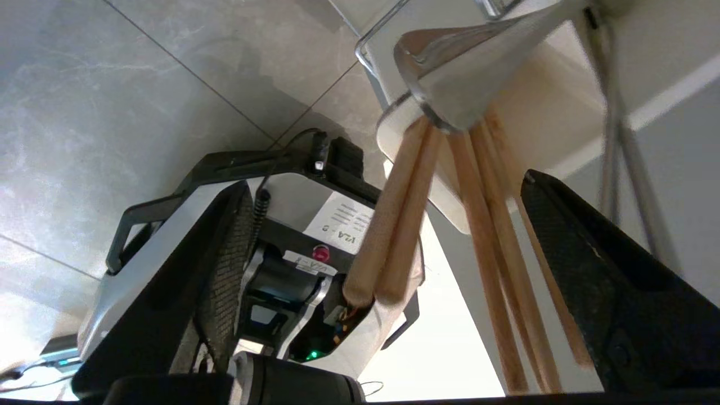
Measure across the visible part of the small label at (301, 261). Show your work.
Physical size ≈ 10.0 cm
Edge pixels: (283, 255), (335, 274)
Apparent size = √((335 − 283)² + (274 − 255)²) = 55 px
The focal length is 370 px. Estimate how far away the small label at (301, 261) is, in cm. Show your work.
Distance from the camera = focal length × physical size ÷ apparent size = 370 × 10.0 ÷ 55 = 67.3 cm
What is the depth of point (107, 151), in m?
0.763
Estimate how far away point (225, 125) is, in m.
0.746
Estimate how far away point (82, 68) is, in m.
0.669
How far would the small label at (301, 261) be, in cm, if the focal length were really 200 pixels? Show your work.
Distance from the camera = focal length × physical size ÷ apparent size = 200 × 10.0 ÷ 55 = 36.4 cm
